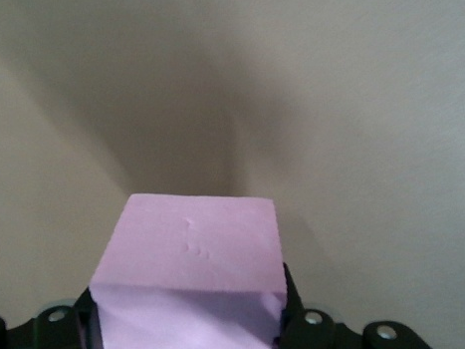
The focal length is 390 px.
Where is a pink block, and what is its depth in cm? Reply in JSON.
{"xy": [188, 286], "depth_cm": 12.4}
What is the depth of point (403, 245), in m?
0.203
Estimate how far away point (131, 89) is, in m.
0.216
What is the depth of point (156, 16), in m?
0.197
